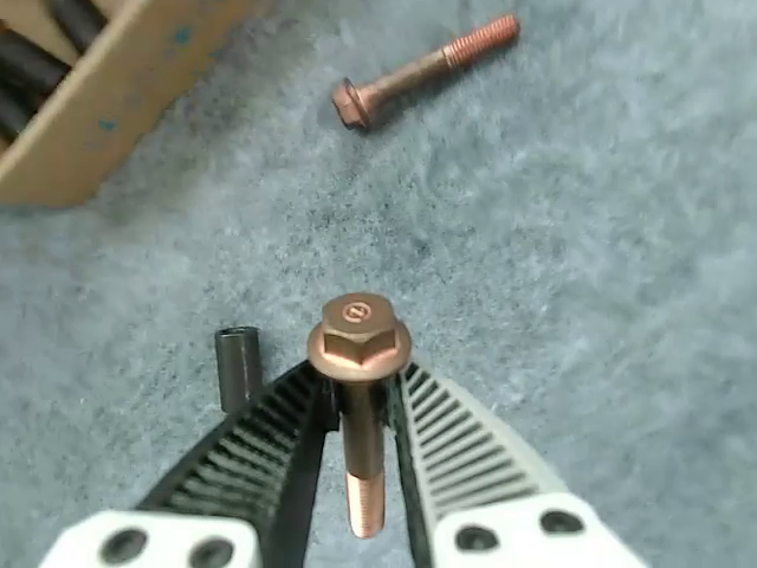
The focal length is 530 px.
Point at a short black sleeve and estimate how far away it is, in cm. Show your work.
Position in the image: (239, 368)
Edges: (218, 371), (262, 367)
Size in pixels = √((262 - 218)² + (371 - 367)²) = 44 px
Real size ≈ 1.8 cm
Distance from the camera = focal length · real size / size in pixels = 530 · 1.8 / 44 = 21.7 cm
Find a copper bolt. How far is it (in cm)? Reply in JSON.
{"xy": [361, 356], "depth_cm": 11.2}
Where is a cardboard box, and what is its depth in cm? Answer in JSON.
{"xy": [112, 113], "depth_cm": 20.4}
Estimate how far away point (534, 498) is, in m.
0.080
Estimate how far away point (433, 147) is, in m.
0.214
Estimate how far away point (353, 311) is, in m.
0.115
